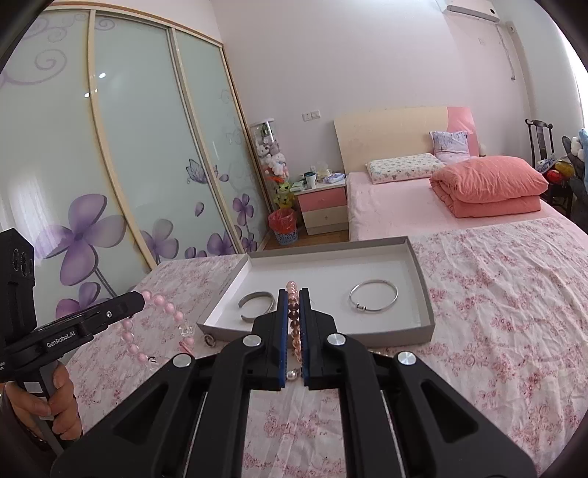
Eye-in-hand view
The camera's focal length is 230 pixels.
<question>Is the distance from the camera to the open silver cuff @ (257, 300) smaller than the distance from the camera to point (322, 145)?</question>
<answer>yes</answer>
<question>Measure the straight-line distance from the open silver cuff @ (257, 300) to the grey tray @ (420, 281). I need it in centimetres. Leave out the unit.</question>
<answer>26.4</answer>
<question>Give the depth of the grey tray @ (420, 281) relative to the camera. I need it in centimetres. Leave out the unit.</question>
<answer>28.2</answer>
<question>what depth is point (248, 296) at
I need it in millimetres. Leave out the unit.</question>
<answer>382</answer>
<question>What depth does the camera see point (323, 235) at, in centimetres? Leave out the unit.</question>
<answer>213.2</answer>
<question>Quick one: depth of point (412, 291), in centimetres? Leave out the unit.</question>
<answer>29.4</answer>
